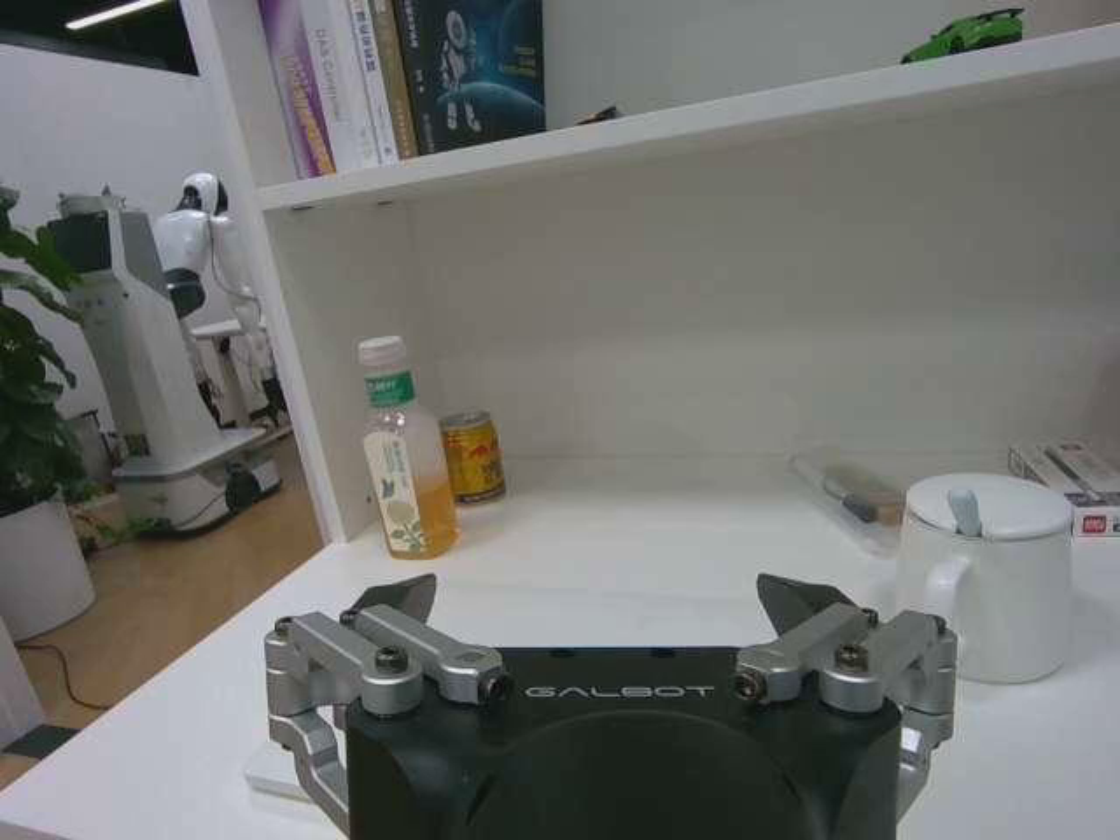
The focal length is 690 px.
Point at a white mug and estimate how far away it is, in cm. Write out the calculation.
Location: (980, 580)
Edge pixels: (983, 473), (983, 681)
Size in pixels = 681 - 473 = 208 px
True size ~ 12.2 cm
Depth = focal length * true size / size in pixels = 690 * 12.2 / 208 = 40.5 cm
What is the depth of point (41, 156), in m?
3.709
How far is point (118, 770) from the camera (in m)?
0.421
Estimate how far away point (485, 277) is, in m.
0.805
